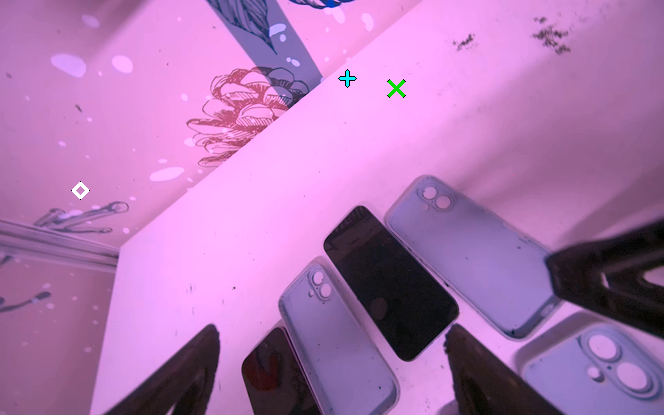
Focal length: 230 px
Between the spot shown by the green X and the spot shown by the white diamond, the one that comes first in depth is the spot shown by the green X.
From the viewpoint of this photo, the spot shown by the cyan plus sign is 410mm away.
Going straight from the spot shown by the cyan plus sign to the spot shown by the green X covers 100mm.
